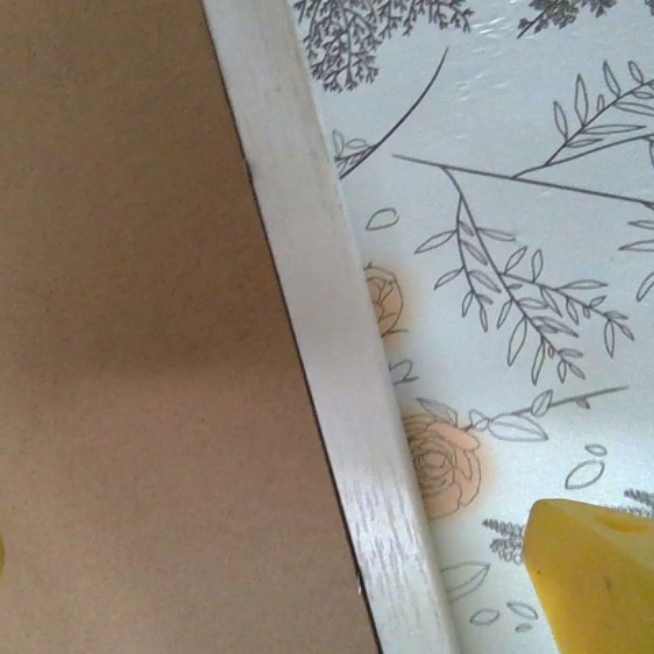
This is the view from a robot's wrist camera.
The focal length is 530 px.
[request] gripper axis vs the floral patterned cloth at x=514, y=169: inside 3 centimetres?
(A) No
(B) Yes
[reply] (A)
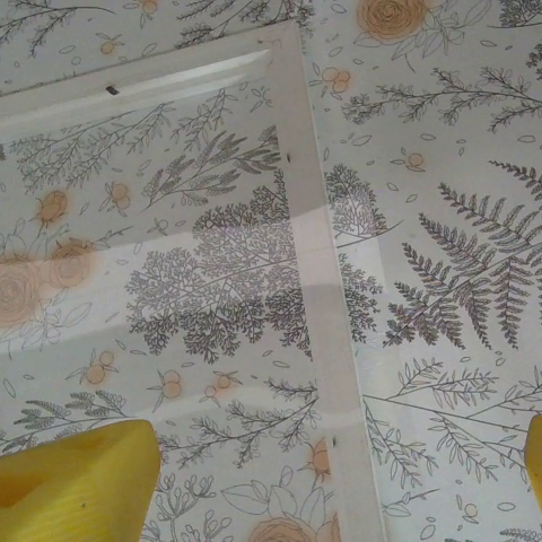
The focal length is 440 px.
[request] gripper axis vs the white frame bar at x=267, y=51: inside 4 centimetres?
(A) No
(B) Yes
[reply] (A)
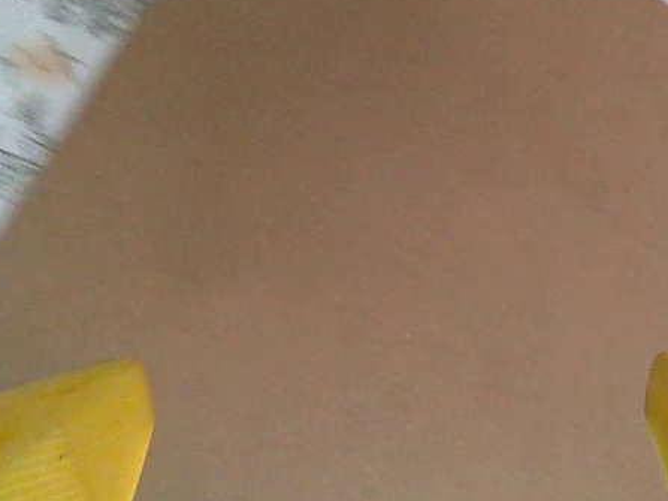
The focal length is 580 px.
[request] gripper axis vs the brown backing board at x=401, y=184: inside 1 centimetre?
(A) Yes
(B) No
[reply] (B)
